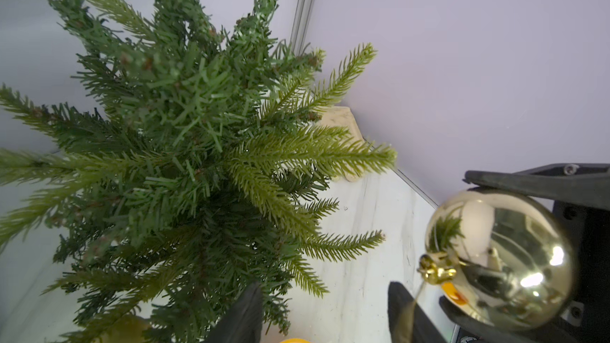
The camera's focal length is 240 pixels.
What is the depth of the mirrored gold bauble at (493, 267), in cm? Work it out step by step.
Real size ≈ 5.4 cm
Edge pixels: (459, 308), (543, 207)
Size in the image = √((543 - 459)² + (308 - 207)²) = 131 px
Distance from the camera = focal length · real size / size in the image = 240 · 5.4 / 131 = 9.9 cm
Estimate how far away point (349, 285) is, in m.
0.447
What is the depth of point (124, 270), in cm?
19.6
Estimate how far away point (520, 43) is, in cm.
43.5
